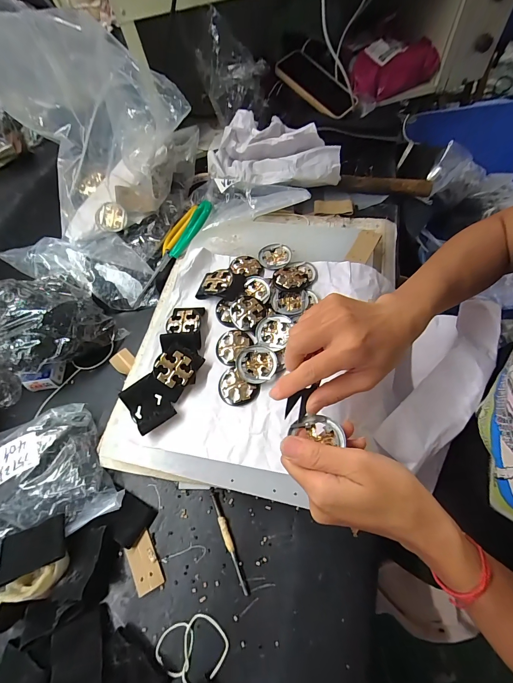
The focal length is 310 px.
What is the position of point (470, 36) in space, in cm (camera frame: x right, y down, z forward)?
(39.0, -55.8, 57.1)

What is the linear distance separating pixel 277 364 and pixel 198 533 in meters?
0.196

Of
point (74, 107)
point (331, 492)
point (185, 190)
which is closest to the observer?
point (331, 492)

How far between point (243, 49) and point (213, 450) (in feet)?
1.965

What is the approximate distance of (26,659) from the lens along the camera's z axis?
0.278 m

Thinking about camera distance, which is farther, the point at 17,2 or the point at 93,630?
the point at 17,2

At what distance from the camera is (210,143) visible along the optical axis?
0.635m

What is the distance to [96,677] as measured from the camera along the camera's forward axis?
10.35 inches

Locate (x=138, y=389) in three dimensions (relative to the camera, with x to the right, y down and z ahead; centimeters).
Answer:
(-13.0, 5.3, 34.4)

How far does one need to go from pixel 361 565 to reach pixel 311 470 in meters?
0.144

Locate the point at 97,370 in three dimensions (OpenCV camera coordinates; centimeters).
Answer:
(-22.1, 4.0, 43.4)

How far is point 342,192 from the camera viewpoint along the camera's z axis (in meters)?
0.521

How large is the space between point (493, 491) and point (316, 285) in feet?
0.877

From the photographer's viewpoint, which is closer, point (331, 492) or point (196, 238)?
point (331, 492)

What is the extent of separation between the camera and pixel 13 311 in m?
0.386

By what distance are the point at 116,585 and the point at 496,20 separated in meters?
1.029

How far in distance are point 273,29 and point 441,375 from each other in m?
0.636

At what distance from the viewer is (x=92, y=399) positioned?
0.420 meters

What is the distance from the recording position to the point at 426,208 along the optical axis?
533 millimetres

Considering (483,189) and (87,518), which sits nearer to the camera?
(87,518)

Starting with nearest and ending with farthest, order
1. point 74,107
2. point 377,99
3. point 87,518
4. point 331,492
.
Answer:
1. point 331,492
2. point 87,518
3. point 74,107
4. point 377,99

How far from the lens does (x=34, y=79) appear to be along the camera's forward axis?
350mm

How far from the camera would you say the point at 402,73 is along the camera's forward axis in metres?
0.609
